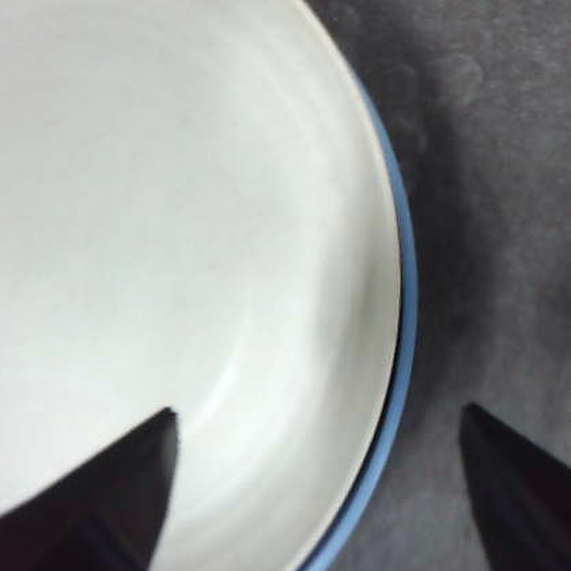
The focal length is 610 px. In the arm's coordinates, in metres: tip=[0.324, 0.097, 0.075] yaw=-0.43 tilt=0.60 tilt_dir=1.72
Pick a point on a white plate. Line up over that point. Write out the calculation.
White plate: pixel (135, 216)
Going straight down, the gripper lands at: (361, 414)
Offset right in the picture ≈ -0.075 m
Offset up in the picture ≈ 0.056 m
Picture right, in the arm's axes = (cos(yaw), sin(yaw)) = (cos(-0.43), sin(-0.43)) = (0.909, -0.417)
Picture up, in the arm's axes = (-sin(yaw), cos(yaw)) = (0.417, 0.909)
Move = offset right × picture right + offset up × picture up = -0.075 × (0.909, -0.417) + 0.056 × (0.417, 0.909) = (-0.045, 0.082) m
Target = tip + move = (0.324, 0.097) + (-0.045, 0.082) = (0.279, 0.179) m
Length of the move = √((-0.045)² + 0.082²) = 0.094 m
Already lined up (within 0.02 m)? 0.094 ≥ 0.02, so no
